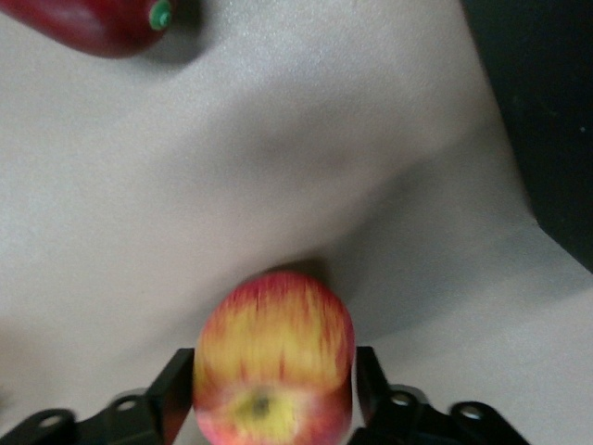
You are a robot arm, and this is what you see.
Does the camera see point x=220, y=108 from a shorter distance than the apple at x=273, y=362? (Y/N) N
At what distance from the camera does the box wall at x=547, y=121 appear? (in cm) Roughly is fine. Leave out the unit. 11
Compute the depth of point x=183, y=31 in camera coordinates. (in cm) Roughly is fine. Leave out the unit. 14
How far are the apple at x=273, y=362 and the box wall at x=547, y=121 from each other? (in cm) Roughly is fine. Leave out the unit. 12
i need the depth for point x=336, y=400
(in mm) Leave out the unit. 128
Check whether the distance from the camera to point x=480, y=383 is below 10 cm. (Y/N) N
